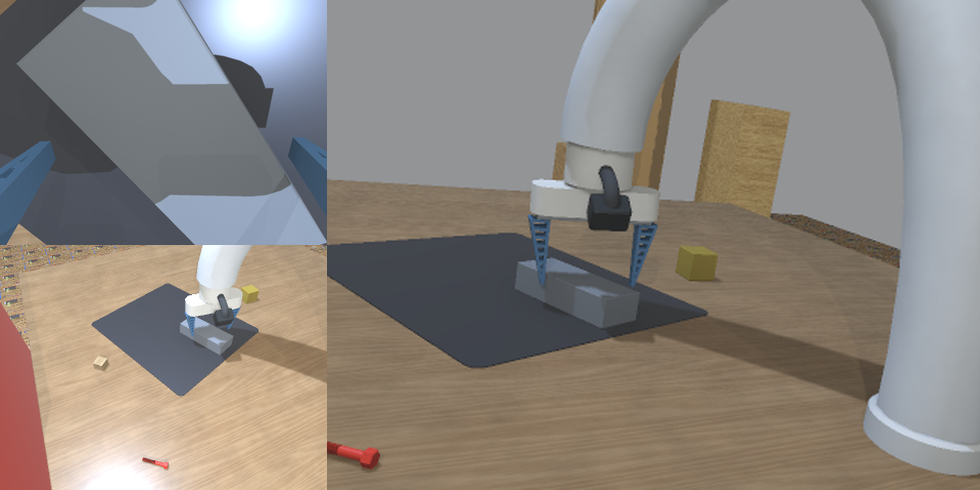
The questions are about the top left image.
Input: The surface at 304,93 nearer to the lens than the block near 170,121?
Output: No.
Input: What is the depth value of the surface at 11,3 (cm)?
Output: 9.1cm.
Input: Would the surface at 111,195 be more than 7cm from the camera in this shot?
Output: Yes.
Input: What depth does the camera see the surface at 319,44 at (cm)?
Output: 9.1cm.
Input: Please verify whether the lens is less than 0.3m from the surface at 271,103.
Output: Yes.
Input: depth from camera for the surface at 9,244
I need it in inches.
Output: 6.4in.
